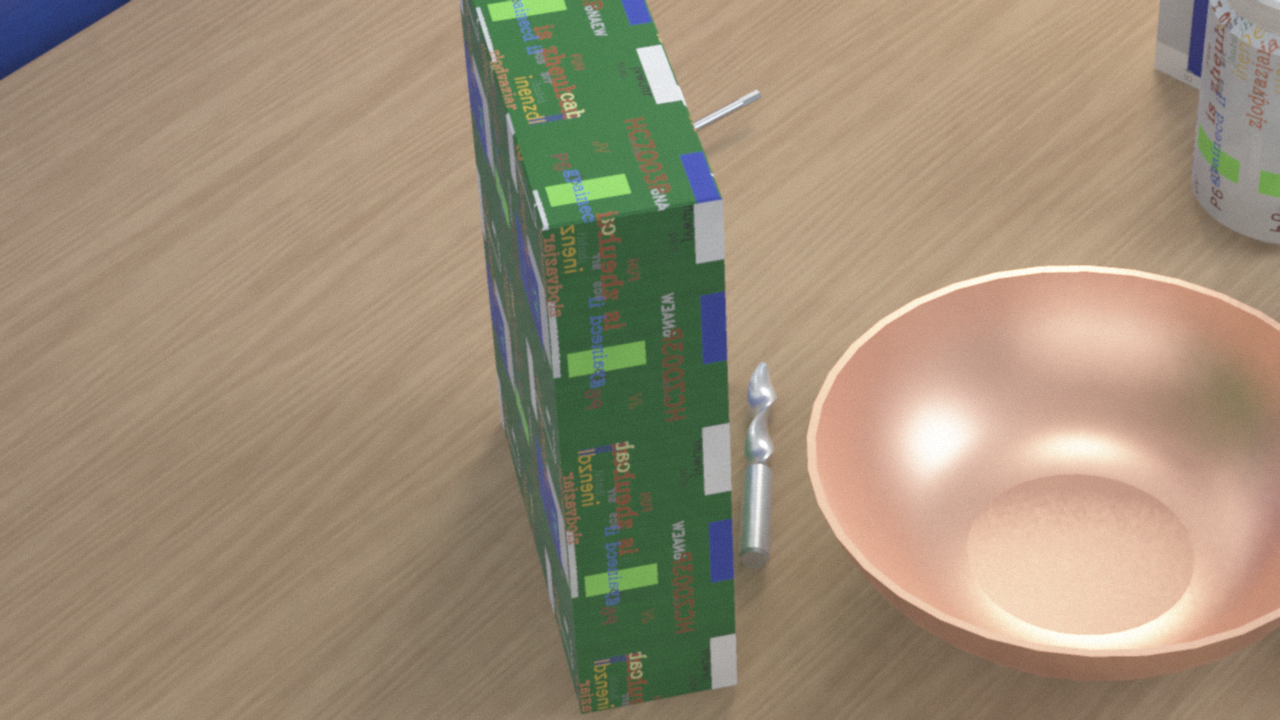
Distance of the bowl located at (1063, 469) from the lens? 110.1 cm.
How far away from the viewer does the point at (1043, 589) sit? 105.6 cm.
Please give distance of the bowl located at (1063, 469) from the point at (1043, 589). 6.2 cm.
